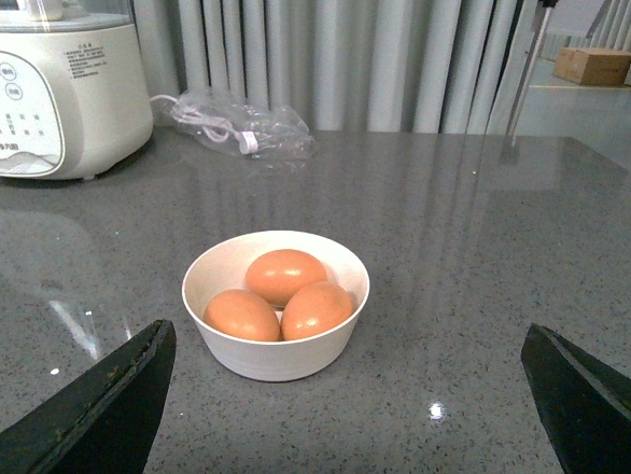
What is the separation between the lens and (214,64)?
0.666m

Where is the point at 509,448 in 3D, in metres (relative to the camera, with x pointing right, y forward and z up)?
(0.103, 0.226, -0.112)

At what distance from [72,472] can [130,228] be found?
1.285ft

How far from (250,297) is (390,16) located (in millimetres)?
542

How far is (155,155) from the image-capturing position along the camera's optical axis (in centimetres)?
60.8

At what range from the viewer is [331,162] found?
0.599m

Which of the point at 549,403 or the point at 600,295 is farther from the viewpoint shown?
the point at 600,295

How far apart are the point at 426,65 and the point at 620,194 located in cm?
33.6

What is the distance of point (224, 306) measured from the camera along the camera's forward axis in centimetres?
25.8

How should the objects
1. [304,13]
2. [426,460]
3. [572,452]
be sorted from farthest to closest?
1. [304,13]
2. [426,460]
3. [572,452]

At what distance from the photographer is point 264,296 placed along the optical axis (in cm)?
29.8

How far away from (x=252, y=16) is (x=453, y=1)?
0.957 ft

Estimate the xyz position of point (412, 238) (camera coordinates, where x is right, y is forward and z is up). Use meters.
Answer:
(0.094, 0.419, -0.002)

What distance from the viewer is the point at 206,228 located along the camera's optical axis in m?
0.427

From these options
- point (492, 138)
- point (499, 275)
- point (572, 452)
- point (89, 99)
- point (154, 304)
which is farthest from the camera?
point (492, 138)

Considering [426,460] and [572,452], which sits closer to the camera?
[572,452]

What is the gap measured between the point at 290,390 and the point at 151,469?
0.084 metres

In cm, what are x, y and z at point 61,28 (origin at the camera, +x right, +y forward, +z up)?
(-25.5, 42.4, 21.0)

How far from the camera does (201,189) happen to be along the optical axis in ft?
1.679

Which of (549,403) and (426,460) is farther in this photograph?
(426,460)

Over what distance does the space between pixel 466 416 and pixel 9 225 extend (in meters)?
0.448

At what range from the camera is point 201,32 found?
64.7cm

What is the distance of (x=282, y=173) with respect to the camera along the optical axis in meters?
0.560
